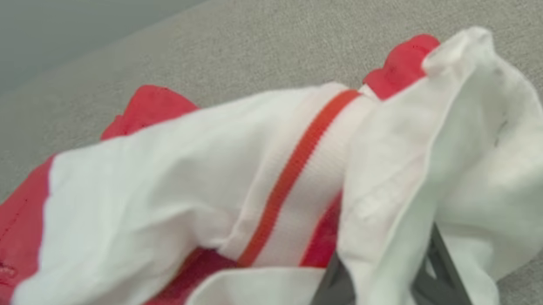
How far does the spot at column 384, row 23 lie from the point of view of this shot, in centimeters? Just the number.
26.7
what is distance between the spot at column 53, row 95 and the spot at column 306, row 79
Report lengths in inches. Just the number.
8.1
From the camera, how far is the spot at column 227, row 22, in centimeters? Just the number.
34.1
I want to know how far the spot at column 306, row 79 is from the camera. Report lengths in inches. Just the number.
10.0
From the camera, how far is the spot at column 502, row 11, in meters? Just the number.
0.239
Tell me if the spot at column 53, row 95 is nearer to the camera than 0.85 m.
Yes
